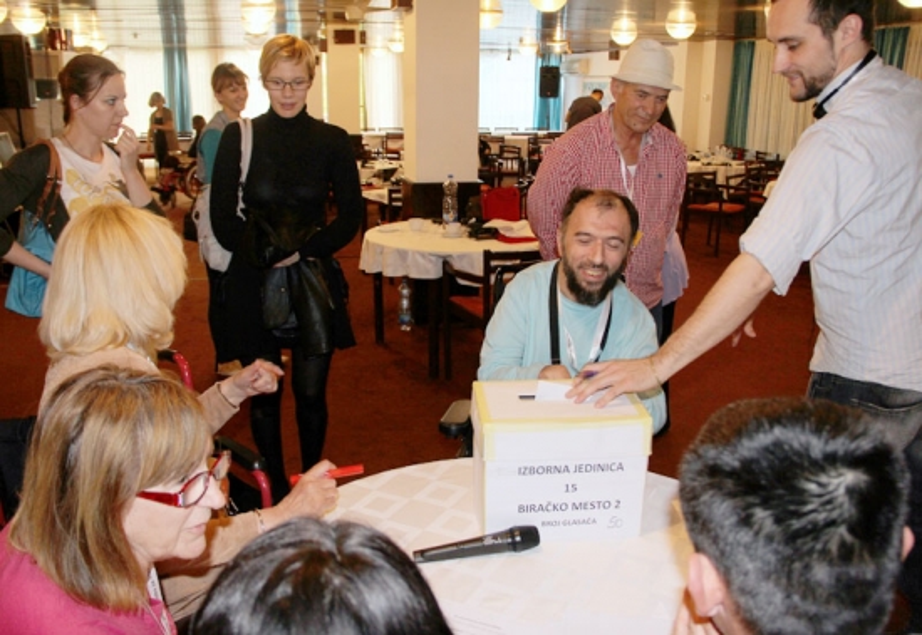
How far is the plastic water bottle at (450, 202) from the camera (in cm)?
581.4
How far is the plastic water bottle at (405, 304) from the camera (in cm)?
599.6
